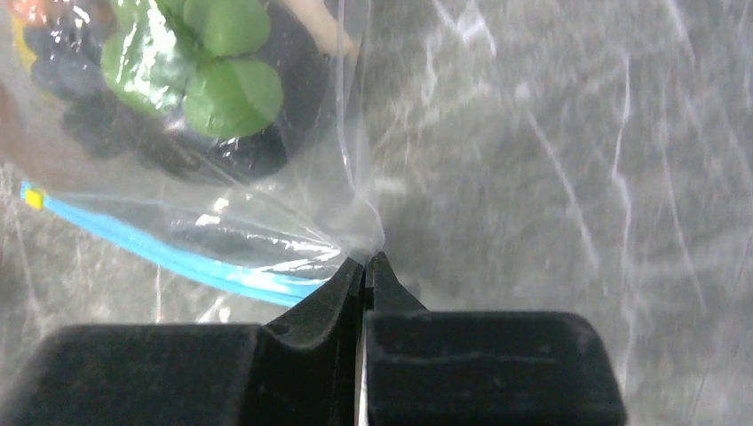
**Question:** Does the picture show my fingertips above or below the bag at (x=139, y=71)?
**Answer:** below

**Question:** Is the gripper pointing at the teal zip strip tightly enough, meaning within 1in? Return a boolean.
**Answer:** false

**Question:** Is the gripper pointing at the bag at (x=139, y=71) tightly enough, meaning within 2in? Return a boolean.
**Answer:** false

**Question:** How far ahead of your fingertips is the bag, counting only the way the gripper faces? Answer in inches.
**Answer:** 1.6in

